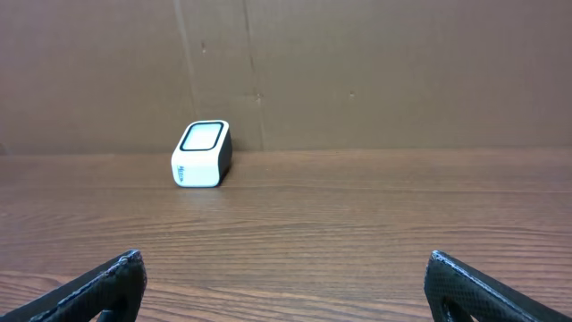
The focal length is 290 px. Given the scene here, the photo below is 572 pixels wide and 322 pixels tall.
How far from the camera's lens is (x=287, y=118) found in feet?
2.045

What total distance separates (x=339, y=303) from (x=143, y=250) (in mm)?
264

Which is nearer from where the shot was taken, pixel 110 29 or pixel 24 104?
pixel 110 29

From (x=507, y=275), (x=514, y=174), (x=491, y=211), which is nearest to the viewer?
(x=507, y=275)

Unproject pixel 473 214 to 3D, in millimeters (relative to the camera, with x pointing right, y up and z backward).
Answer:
(261, -75, -394)

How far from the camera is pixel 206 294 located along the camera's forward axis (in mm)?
314

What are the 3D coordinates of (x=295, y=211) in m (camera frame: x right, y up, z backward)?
(0.018, -0.078, -0.439)

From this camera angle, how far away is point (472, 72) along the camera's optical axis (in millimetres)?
523

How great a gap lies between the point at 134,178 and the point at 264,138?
284 mm

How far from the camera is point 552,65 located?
497 mm

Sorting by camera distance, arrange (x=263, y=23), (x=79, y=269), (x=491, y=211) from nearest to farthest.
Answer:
(x=79, y=269) → (x=491, y=211) → (x=263, y=23)

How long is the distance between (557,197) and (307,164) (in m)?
0.384

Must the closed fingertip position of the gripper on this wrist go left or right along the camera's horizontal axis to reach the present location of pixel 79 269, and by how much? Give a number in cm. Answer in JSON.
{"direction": "left", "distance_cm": 26.0}

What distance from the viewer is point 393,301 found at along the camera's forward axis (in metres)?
0.286

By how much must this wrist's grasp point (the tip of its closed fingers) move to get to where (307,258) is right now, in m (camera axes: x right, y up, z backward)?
(0.029, -0.084, -0.256)

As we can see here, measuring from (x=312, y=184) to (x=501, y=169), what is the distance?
1.061ft

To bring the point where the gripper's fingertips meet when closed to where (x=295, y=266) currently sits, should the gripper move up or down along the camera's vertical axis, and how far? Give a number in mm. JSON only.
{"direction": "down", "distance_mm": 91}

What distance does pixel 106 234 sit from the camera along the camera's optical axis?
0.429 meters

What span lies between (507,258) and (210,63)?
1.913 ft

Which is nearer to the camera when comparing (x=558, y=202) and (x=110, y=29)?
(x=558, y=202)

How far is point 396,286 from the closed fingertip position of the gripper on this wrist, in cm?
25.7

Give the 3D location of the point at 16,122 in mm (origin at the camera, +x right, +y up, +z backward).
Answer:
(-714, 98, -769)

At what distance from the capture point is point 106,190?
1.816 feet

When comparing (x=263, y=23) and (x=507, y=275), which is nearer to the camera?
(x=507, y=275)

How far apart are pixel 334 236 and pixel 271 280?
10.4cm

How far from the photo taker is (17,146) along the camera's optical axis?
0.801 m

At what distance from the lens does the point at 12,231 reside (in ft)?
1.505
